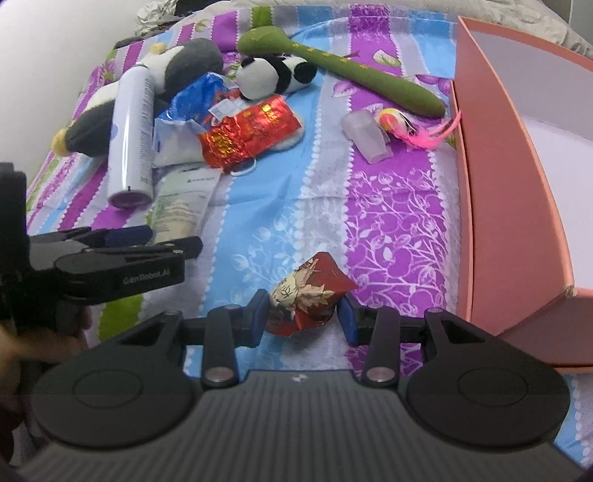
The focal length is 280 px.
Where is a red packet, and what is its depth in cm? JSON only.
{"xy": [303, 301], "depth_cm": 14.6}
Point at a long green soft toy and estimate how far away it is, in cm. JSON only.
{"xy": [262, 40], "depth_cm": 42.1}
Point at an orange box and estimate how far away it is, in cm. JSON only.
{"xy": [505, 266], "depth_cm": 9.4}
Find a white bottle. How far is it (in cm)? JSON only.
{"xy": [130, 188], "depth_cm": 25.9}
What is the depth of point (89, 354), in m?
0.056
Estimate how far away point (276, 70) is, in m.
0.320
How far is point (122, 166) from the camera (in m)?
0.261
